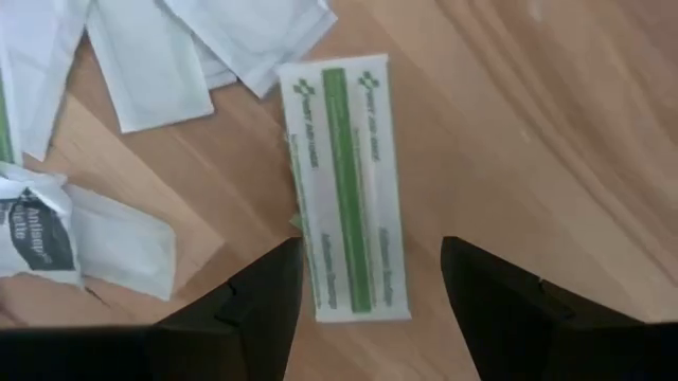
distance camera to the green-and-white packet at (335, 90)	110 millimeters
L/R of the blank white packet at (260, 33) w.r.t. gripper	Left
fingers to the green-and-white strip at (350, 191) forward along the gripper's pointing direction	15 millimeters
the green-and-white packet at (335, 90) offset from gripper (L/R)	Left by 14 millimeters
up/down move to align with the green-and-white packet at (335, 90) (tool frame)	Up by 47 millimeters
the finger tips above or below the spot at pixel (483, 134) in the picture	Below
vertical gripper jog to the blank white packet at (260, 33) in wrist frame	Up by 65 millimeters
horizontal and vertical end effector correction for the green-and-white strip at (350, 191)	Left by 9 millimeters; up by 14 millimeters
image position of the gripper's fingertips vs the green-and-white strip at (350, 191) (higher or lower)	Lower
